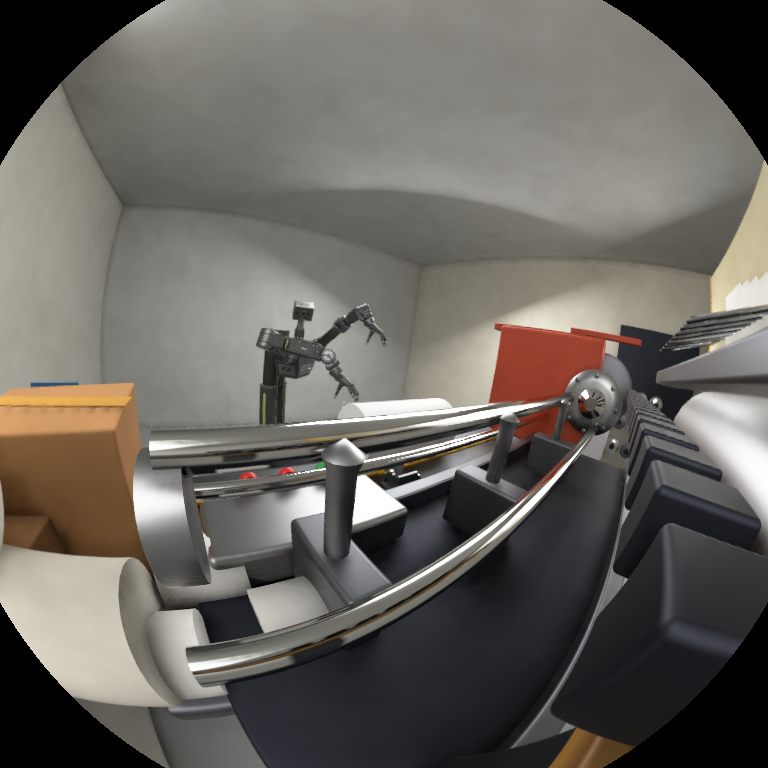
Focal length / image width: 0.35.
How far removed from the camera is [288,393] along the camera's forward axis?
3.367m

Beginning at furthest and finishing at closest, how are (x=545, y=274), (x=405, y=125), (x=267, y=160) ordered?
(x=545, y=274) > (x=267, y=160) > (x=405, y=125)

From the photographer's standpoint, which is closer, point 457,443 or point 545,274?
point 457,443

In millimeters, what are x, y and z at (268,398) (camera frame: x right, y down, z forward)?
(-736, 92, 1588)

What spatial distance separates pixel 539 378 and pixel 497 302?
2304 mm

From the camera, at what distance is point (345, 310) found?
3605mm

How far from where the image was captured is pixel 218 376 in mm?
2749

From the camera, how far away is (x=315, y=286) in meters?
3.251

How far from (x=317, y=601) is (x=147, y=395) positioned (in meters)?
3.278

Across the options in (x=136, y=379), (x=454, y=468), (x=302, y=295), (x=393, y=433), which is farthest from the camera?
(x=302, y=295)

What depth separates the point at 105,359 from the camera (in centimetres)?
179.5

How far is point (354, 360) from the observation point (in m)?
3.885

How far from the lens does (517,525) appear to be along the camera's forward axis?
1.007 feet

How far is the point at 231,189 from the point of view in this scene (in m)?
1.775

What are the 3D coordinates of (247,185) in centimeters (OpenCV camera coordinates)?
(-125.9, -183.2, 174.8)

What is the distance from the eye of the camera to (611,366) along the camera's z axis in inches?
40.04

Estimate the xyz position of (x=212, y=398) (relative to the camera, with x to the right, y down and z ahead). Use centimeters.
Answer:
(-206.5, 17.5, 274.9)

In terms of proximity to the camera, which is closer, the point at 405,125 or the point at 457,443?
the point at 457,443

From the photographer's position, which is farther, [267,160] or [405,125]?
[267,160]

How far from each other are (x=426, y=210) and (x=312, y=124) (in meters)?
1.430

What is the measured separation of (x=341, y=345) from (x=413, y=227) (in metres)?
1.866

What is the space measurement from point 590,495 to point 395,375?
3.798 m

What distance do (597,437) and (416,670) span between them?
234.6cm
